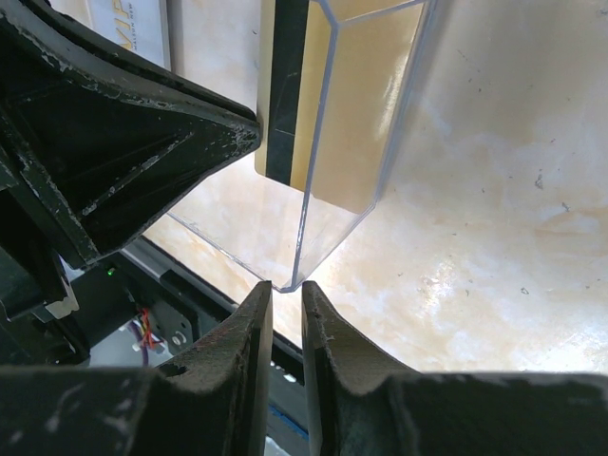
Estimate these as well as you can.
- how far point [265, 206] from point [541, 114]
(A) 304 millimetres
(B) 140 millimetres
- (B) 140 millimetres
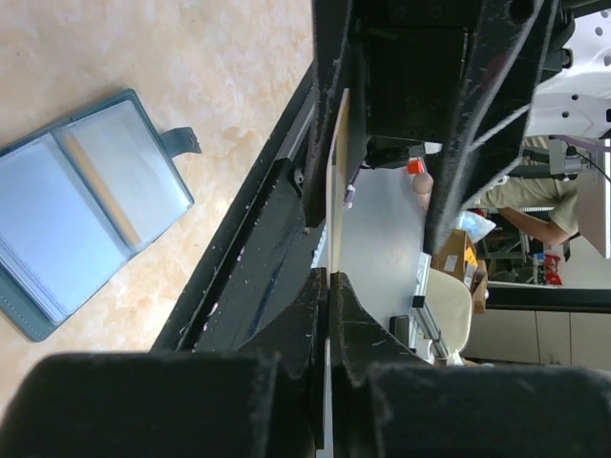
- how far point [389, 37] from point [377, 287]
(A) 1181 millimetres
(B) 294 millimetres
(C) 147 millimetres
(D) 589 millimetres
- (D) 589 millimetres
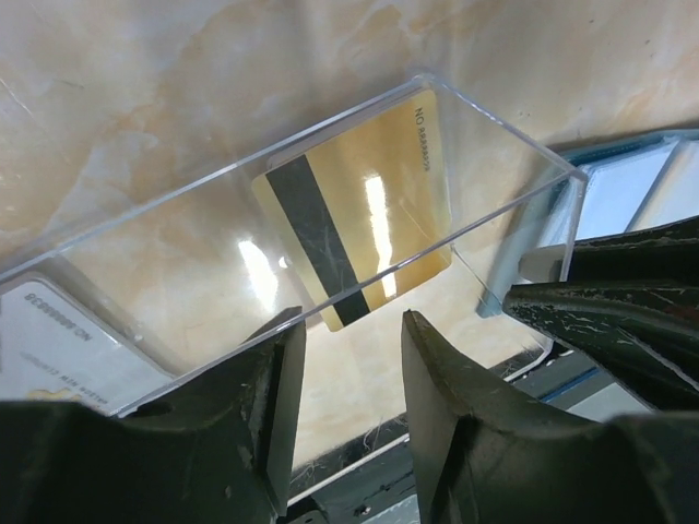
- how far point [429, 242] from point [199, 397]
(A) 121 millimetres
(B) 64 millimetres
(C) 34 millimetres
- (A) 121 millimetres
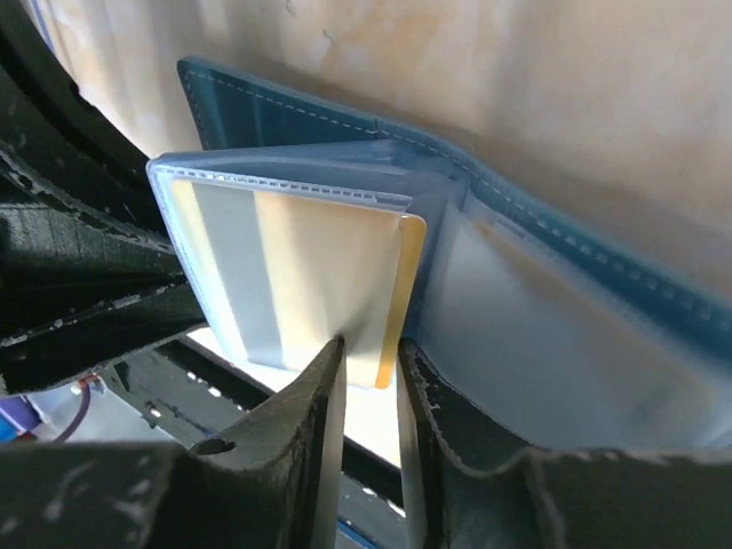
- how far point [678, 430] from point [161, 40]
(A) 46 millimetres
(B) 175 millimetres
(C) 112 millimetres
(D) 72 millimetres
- (B) 175 millimetres
